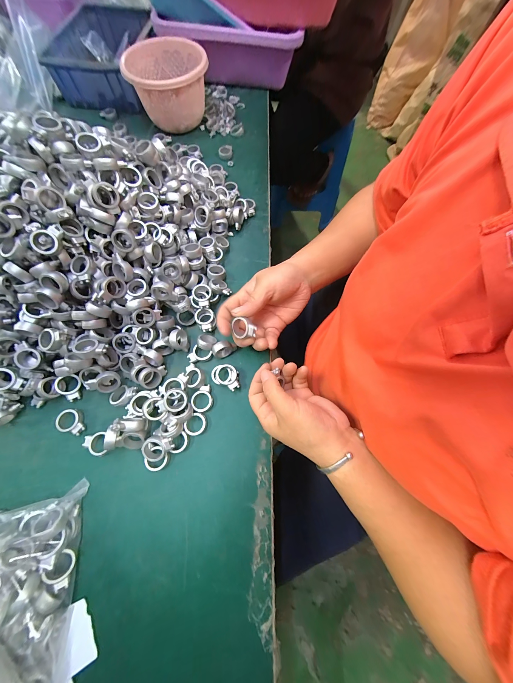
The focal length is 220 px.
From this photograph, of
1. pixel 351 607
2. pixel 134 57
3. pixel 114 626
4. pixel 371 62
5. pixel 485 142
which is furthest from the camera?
pixel 351 607

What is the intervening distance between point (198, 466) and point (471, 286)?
0.298m

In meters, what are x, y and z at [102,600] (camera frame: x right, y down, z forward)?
(-0.152, 0.256, 0.221)

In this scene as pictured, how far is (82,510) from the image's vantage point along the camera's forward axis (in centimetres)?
24.3

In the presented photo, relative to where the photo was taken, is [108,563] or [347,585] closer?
[108,563]

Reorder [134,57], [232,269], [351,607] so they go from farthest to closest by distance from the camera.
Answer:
[351,607] > [134,57] > [232,269]

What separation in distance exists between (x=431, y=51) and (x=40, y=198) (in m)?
1.853

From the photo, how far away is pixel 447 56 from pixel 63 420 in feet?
5.597

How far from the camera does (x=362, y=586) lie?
0.829m

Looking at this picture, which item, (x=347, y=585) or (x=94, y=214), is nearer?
(x=94, y=214)

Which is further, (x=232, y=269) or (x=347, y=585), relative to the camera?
(x=347, y=585)

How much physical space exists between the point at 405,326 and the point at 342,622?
3.940 ft

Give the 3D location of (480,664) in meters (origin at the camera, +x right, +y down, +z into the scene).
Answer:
(0.159, 0.229, 0.159)

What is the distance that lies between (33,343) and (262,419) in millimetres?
305

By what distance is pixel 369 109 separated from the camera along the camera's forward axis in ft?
4.234

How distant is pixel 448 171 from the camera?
15.5 cm

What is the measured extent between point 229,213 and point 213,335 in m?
0.202

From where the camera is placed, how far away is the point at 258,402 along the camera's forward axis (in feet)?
0.829

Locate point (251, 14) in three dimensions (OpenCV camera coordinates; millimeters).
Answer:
(-10, -577, 396)

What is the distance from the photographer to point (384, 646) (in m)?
0.791

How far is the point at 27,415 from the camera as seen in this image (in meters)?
0.277

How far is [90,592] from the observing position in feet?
0.731

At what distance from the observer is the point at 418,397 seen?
16.2 cm
